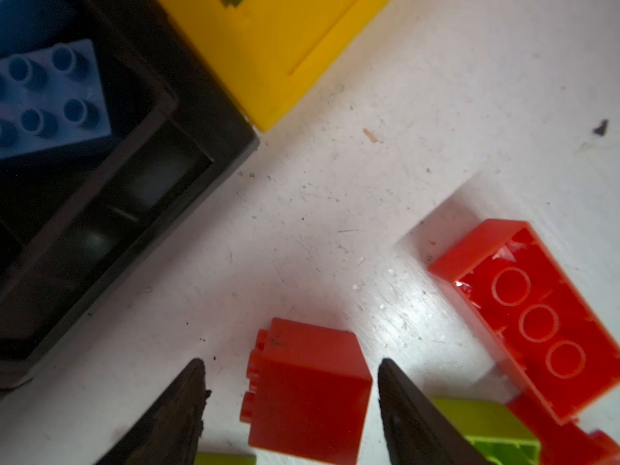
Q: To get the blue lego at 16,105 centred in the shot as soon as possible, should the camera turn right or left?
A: left
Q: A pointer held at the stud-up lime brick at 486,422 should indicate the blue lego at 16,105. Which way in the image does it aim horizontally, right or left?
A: left
